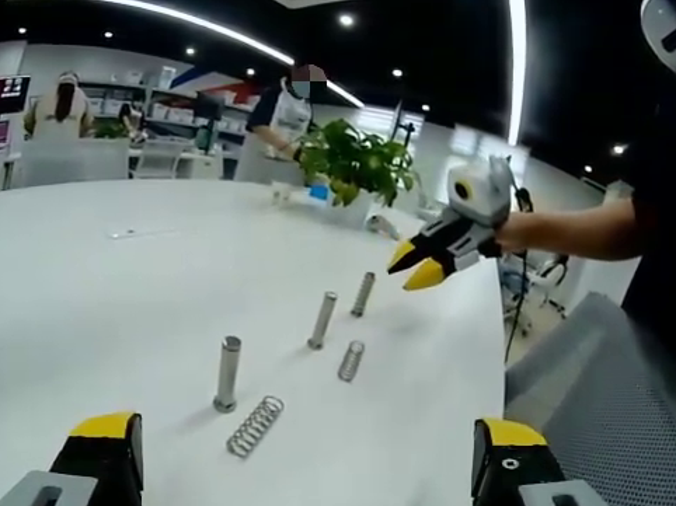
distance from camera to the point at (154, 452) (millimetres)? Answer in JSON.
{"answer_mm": 119}

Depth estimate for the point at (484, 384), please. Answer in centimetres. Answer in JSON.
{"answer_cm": 29.1}

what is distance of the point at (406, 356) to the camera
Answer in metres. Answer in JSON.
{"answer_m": 0.308}

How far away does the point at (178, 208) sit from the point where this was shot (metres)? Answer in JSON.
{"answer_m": 0.637}

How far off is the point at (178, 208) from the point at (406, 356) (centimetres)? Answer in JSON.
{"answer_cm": 60.8}

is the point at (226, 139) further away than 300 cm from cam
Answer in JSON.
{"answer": true}

